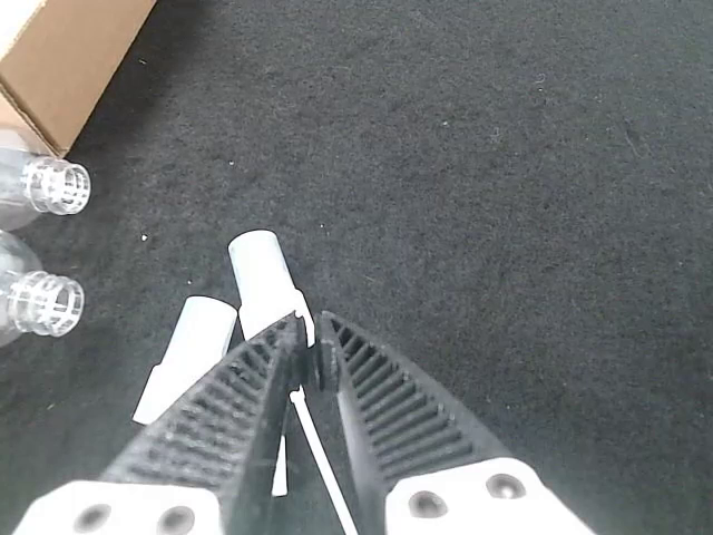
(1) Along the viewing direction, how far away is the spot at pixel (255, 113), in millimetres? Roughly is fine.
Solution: About 210 mm.
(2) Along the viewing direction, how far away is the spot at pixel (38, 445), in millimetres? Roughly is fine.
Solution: About 156 mm.
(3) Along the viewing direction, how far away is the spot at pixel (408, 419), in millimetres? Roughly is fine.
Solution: About 94 mm.
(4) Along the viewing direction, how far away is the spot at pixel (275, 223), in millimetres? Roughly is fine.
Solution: About 187 mm.
